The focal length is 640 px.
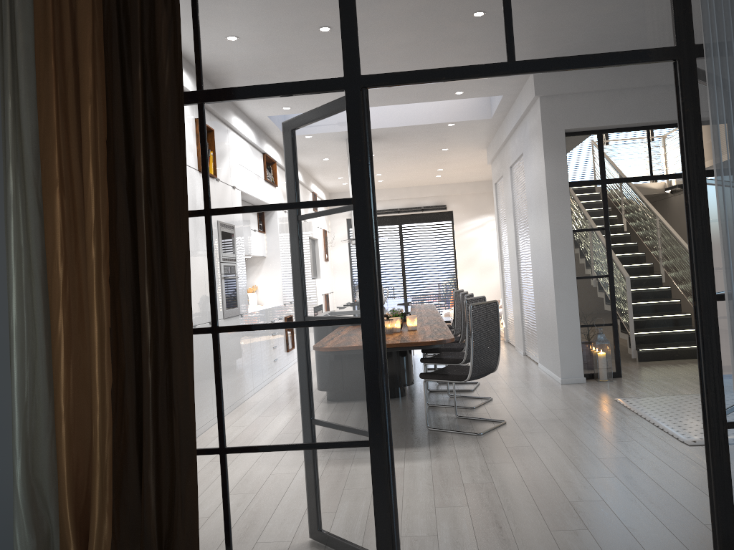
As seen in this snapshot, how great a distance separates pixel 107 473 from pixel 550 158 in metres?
5.58

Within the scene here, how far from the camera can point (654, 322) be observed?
8.36 metres

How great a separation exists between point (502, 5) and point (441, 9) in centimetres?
26

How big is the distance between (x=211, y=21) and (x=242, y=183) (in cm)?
73

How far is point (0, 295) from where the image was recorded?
103 inches

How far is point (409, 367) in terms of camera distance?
6516 millimetres

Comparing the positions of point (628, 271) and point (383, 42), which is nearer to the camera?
point (383, 42)

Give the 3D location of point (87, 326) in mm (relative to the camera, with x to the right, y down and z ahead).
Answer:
(-1095, 266, 2486)

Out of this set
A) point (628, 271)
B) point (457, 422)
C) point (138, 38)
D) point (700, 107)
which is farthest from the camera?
point (628, 271)

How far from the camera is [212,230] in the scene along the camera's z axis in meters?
2.77

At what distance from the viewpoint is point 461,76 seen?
2.70m

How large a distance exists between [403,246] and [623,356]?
768cm

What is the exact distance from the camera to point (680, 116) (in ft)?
8.67

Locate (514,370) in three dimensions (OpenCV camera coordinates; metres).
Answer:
(1.81, 1.38, 7.81)

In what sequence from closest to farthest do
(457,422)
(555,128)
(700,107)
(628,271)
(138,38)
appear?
(138,38)
(700,107)
(457,422)
(555,128)
(628,271)

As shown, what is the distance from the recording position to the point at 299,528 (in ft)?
8.92

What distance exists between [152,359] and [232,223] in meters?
0.68

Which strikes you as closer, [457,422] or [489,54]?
[489,54]

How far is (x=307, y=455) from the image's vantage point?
272 cm

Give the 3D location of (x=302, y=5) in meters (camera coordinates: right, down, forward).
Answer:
(-0.28, -1.10, 2.77)

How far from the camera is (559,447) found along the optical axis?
4.44 metres

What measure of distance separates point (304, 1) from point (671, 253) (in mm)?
7685

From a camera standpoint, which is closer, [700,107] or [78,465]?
[78,465]
